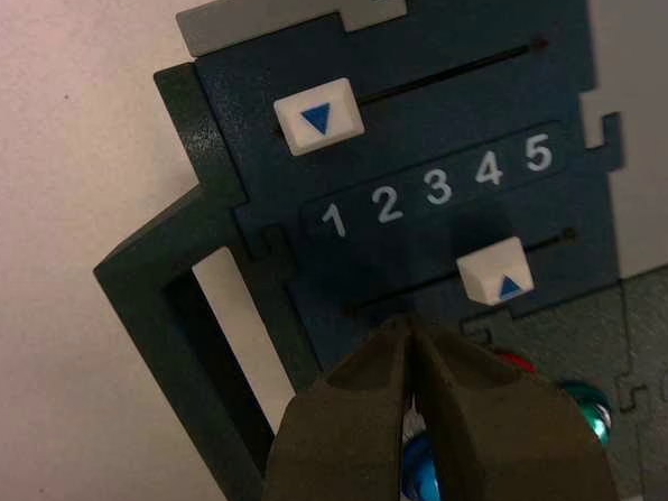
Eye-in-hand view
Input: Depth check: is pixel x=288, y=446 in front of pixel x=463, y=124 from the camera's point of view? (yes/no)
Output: Yes
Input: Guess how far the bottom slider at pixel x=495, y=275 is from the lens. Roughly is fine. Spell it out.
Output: Thirteen centimetres
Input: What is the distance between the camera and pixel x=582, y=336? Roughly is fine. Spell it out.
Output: Fifteen centimetres
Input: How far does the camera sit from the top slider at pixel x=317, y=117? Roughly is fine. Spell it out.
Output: Eleven centimetres
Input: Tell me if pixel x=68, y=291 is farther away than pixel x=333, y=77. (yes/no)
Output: Yes
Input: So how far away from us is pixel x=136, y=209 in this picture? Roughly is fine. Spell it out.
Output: Twenty-two centimetres
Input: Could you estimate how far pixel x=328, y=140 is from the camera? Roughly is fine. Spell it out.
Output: Eleven centimetres
